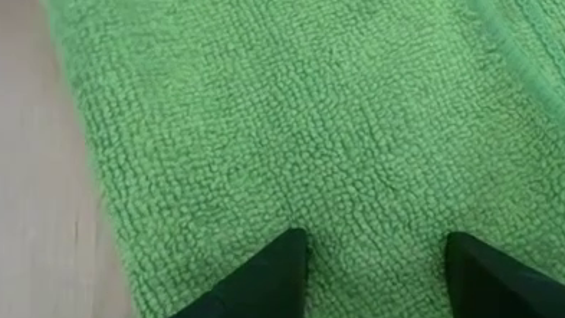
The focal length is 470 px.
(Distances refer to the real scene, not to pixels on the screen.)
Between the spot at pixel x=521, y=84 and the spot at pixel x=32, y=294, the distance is 13.0 cm.
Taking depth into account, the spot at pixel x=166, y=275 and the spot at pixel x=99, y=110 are 4.7 cm apart.
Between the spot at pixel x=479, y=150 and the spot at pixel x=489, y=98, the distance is 1.5 cm.
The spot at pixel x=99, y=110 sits 12.6 cm from the camera.
